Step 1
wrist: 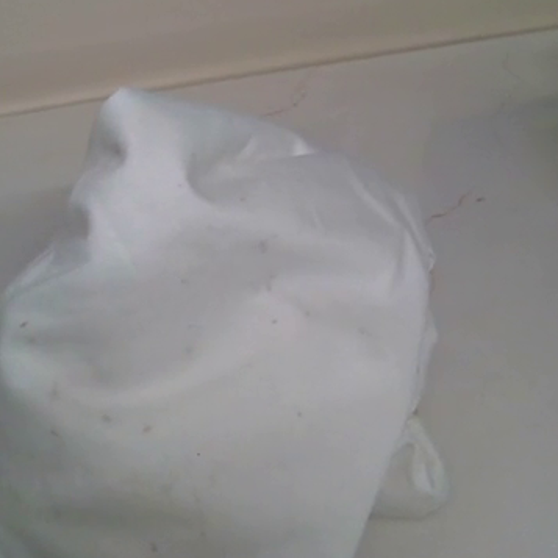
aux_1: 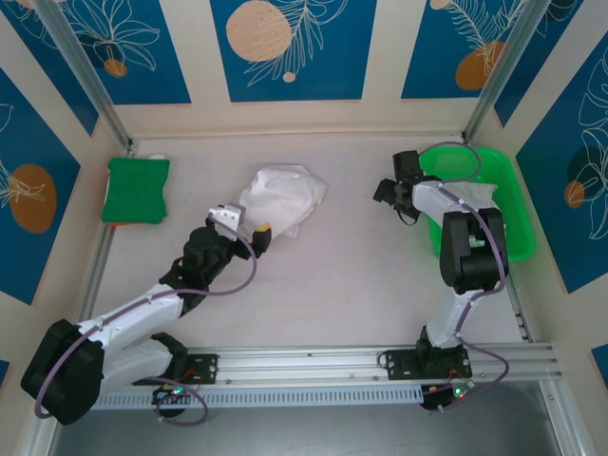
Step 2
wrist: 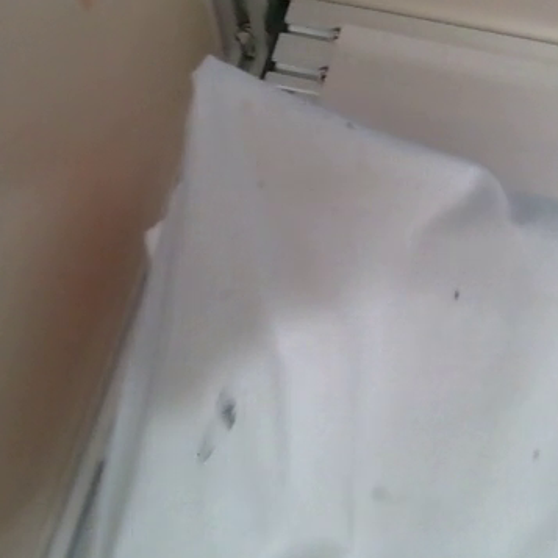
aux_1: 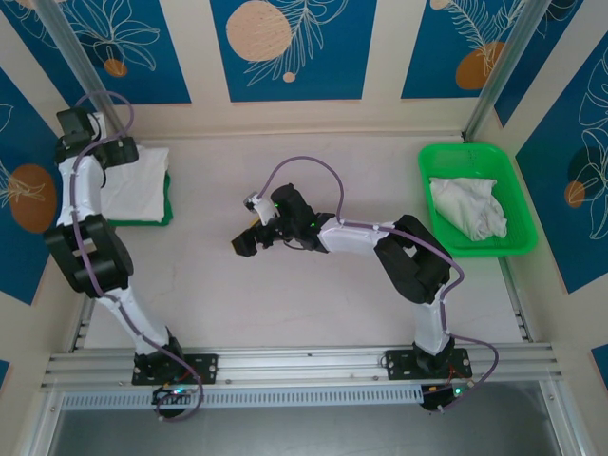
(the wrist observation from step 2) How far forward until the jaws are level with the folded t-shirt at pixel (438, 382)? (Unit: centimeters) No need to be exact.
8 cm
